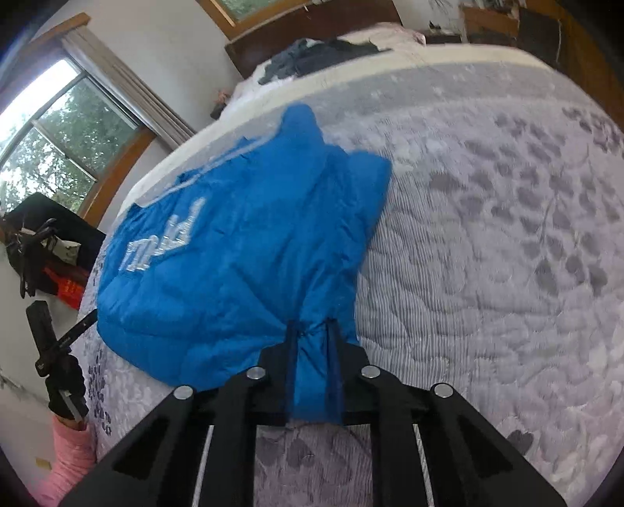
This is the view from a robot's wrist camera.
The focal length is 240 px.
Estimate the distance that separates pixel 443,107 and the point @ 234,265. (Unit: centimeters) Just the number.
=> 26.5
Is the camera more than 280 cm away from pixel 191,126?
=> no
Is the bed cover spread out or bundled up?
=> Spread out over the bed
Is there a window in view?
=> Yes, there is a window at the left with trees outside.
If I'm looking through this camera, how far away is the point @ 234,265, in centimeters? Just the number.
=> 14.0
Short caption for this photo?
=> A black gripper reaches toward a bright blue padded garment on a bed with a grey leaf-patterned cover.
